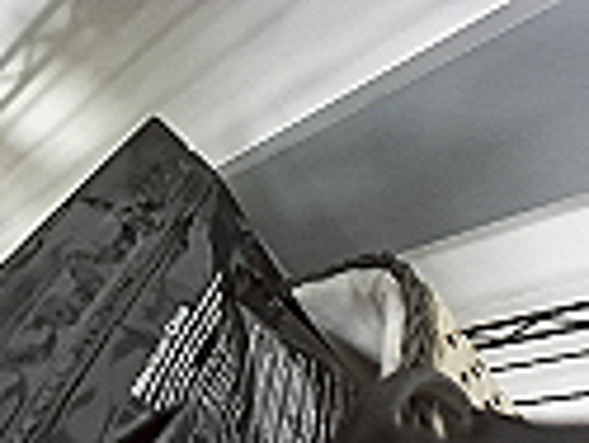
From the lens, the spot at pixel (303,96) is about 30.7 cm away.
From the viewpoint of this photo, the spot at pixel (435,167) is 27.7 cm away.
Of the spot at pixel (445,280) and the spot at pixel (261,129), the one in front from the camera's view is the spot at pixel (261,129).
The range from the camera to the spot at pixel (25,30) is 30.9 cm.
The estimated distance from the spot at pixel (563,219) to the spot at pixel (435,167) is 13.7 cm.
